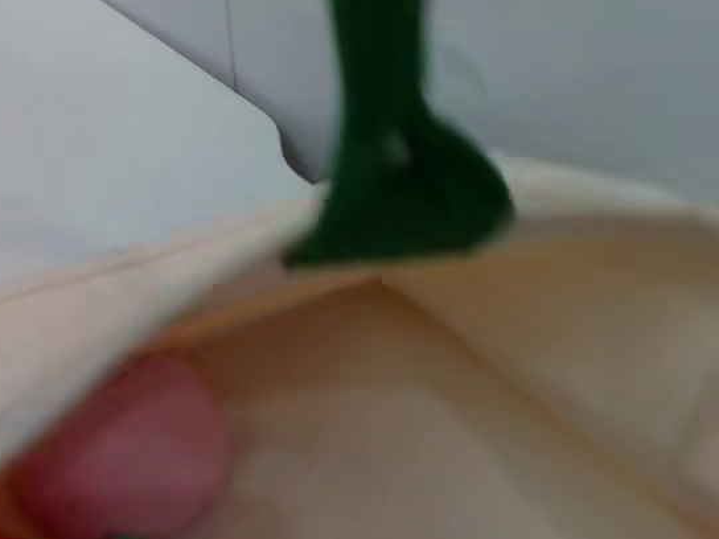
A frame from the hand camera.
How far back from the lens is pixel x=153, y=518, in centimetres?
27.3 cm
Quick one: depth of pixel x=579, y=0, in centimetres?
27.2 cm
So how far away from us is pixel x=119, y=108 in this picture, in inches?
18.7 in
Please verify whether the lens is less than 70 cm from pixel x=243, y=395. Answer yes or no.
Yes
